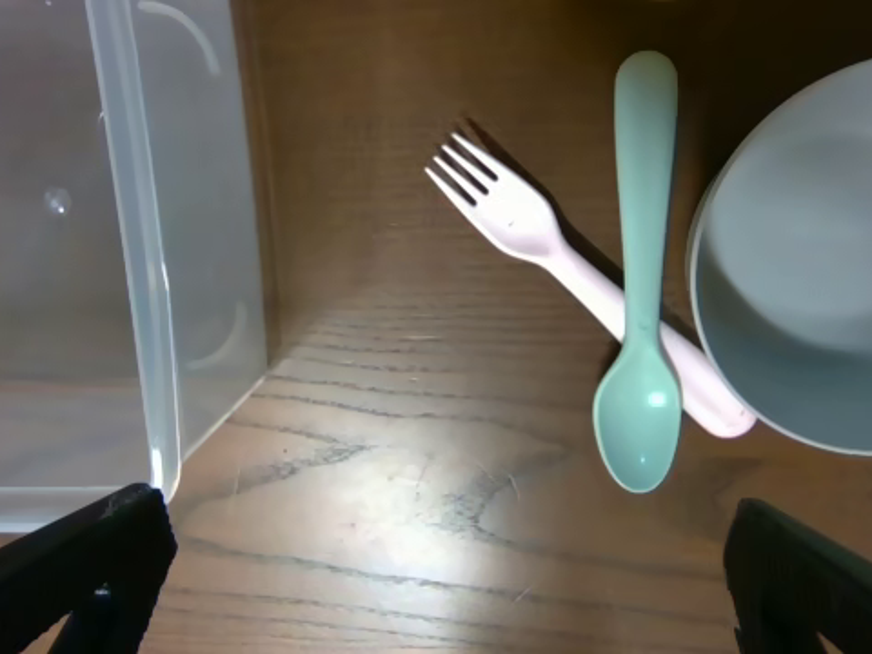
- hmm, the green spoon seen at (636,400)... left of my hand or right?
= right
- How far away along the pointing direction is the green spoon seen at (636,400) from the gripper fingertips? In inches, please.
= 4.9
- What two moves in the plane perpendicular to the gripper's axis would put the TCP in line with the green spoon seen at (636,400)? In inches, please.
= 3.0 right; 2.0 down
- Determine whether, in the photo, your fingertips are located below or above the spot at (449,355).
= below
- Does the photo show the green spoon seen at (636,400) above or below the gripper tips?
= above
